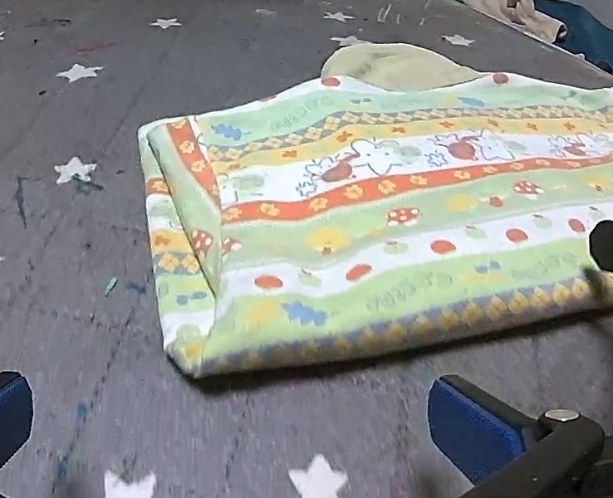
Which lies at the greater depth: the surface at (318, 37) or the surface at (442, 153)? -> It would be the surface at (318, 37).
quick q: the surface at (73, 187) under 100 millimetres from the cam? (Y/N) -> N
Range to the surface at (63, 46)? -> It's about 410 millimetres away.
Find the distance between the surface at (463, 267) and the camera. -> The surface at (463, 267) sits about 220 millimetres away.
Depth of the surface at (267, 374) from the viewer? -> I'd say 207 millimetres.
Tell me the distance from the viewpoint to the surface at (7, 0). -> Maybe 495 millimetres.
